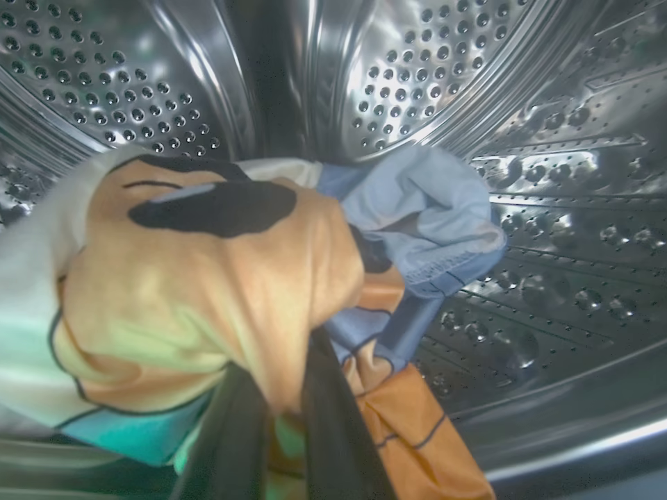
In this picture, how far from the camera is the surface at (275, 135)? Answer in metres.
0.30
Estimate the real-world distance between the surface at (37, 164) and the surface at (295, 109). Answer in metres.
0.24
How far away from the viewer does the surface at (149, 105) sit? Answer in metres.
0.27
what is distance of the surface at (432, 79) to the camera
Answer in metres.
0.31
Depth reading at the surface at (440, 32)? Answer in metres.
0.29
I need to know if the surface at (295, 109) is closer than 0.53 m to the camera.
yes
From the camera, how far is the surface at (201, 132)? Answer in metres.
0.29
